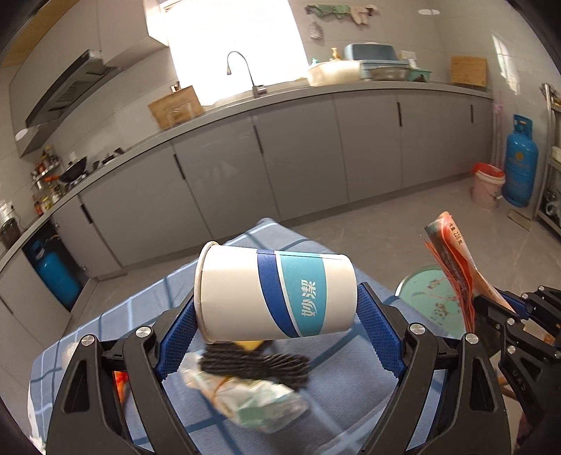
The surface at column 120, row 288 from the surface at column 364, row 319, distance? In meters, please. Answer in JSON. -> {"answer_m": 1.742}
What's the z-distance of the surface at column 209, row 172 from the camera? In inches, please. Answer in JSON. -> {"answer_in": 42.3}
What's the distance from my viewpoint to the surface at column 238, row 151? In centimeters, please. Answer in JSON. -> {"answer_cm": 103.7}
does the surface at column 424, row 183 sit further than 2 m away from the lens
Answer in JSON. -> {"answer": false}
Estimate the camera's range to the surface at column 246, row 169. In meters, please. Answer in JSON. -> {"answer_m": 1.092}
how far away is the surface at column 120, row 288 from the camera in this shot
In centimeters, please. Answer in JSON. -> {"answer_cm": 126.8}
